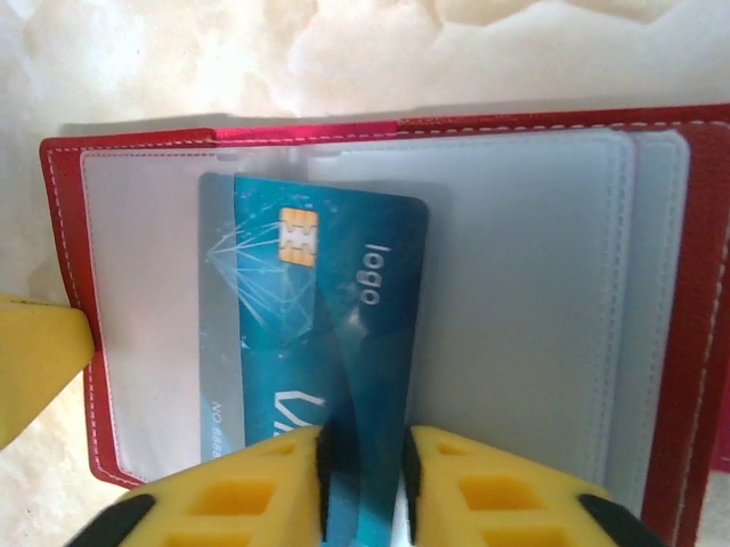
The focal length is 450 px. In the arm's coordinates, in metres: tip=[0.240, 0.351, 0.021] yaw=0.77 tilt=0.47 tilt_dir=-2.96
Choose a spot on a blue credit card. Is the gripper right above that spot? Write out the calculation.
Blue credit card: at (331, 256)
Where the gripper would land: (371, 443)
Error right in the picture: about -0.008 m
Error up in the picture: about 0.039 m
Picture right, in the arm's axes = (cos(yaw), sin(yaw)) = (cos(0.77), sin(0.77)) = (0.718, 0.696)
Picture up, in the arm's axes = (-sin(yaw), cos(yaw)) = (-0.696, 0.718)
Move = error right * picture right + error up * picture up = -0.008 * (0.718, 0.696) + 0.039 * (-0.696, 0.718) = (-0.033, 0.022) m
New position = tip + move = (0.240, 0.351) + (-0.033, 0.022) = (0.207, 0.373) m
Length of the move = sqrt((-0.033)^2 + 0.022^2) = 0.040 m
Lined up (within 0.02 m)? 0.040 >= 0.02, so no
